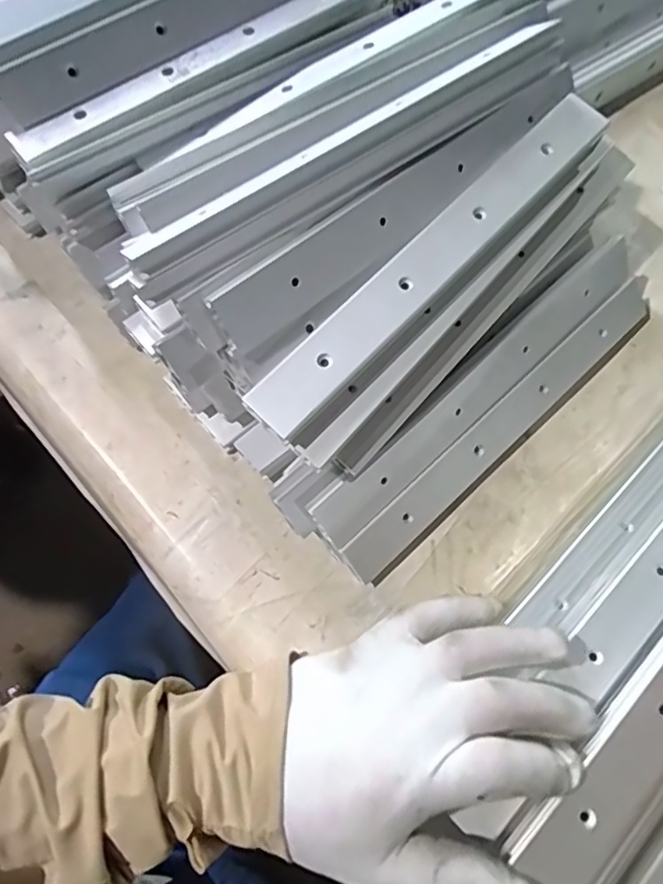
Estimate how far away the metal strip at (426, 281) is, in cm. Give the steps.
Edges: (269, 426), (601, 115)
Real size ~ 23.5 cm
Apparent size = sqrt((601 - 269)**2 + (426 - 115)**2) = 455 px
Focal length ~ 610 px
Distance from the camera = focal length * real size / apparent size = 610 * 23.5 / 455 = 31.5 cm
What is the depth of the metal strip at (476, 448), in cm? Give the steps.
Edges: (355, 571), (643, 291)
Real size ~ 24.3 cm
Apparent size = sqrt((643 - 355)**2 + (571 - 291)**2) = 402 px
Distance from the camera = focal length * real size / apparent size = 610 * 24.3 / 402 = 36.9 cm
